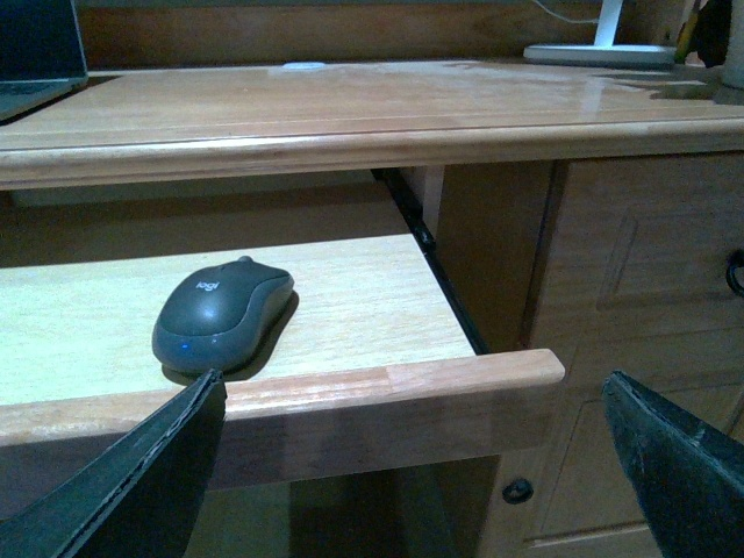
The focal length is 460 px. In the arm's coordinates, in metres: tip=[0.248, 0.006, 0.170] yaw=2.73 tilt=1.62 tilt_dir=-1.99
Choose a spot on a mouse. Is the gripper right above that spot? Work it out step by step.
Mouse: pixel (222, 314)
Spot straight below the gripper: below the picture
Gap right in the picture ≈ -0.080 m
Gap up in the picture ≈ 0.107 m
Picture right, in the arm's axes = (cos(yaw), sin(yaw)) = (cos(2.73), sin(2.73)) = (-0.916, 0.400)
Picture up, in the arm's axes = (-sin(yaw), cos(yaw)) = (-0.400, -0.916)
Move = gap right × picture right + gap up × picture up = -0.080 × (-0.916, 0.400) + 0.107 × (-0.400, -0.916) = (0.030, -0.130) m
New position = tip + move = (0.248, 0.006) + (0.030, -0.130) = (0.278, -0.124) m
Distance to move = √(0.030² + (-0.130)²) = 0.133 m
Lined up (within 0.02 m)? 0.133 ≥ 0.02, so no
